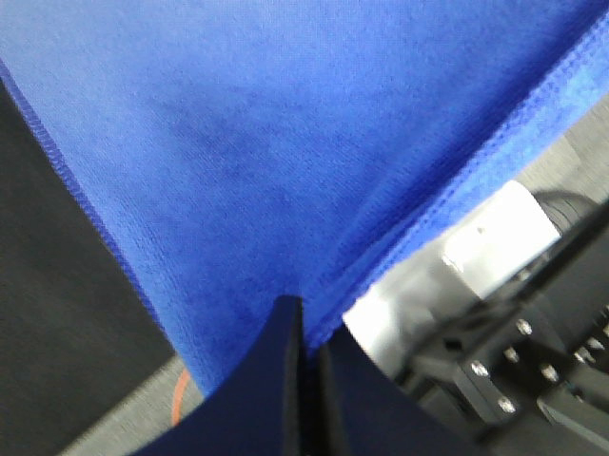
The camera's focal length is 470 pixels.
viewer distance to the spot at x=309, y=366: 9.6 centimetres
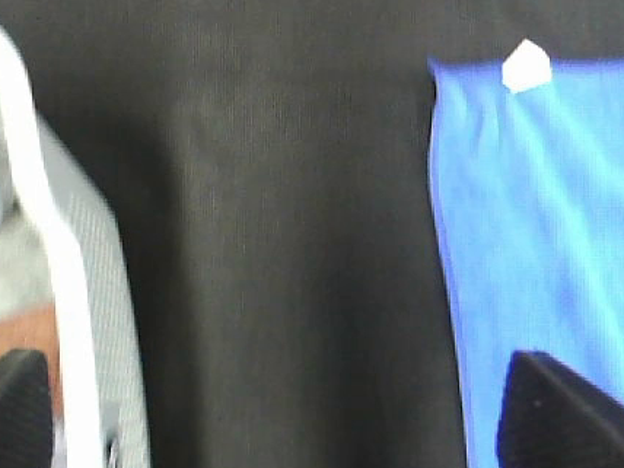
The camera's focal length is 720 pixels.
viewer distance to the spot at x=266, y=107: 43.9 centimetres
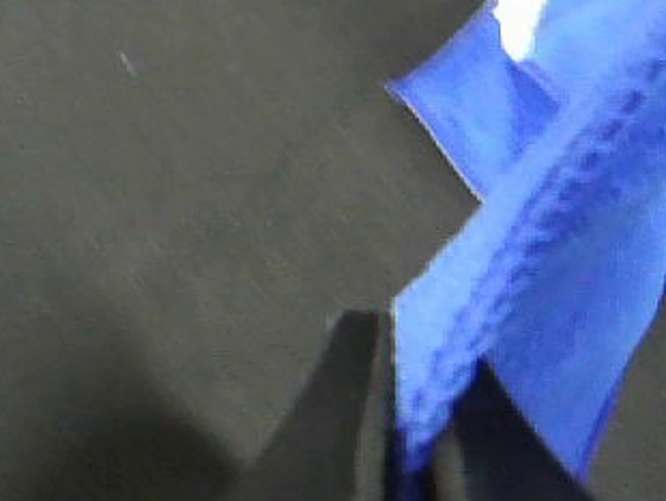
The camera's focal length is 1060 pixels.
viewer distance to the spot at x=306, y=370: 47.1 centimetres
